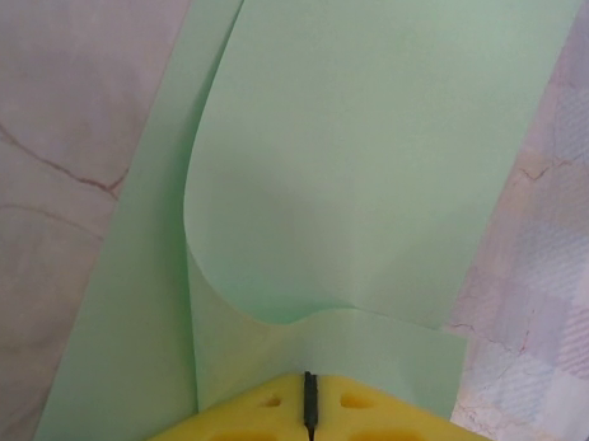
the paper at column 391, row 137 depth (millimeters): 93
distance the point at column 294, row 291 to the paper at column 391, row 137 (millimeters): 34
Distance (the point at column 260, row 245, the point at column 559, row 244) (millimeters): 174
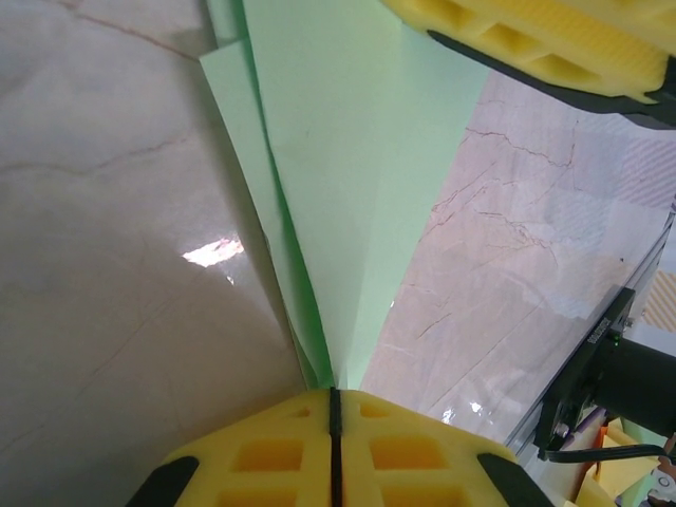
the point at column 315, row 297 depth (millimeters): 85
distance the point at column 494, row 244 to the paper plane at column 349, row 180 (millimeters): 84
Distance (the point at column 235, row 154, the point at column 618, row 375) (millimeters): 373
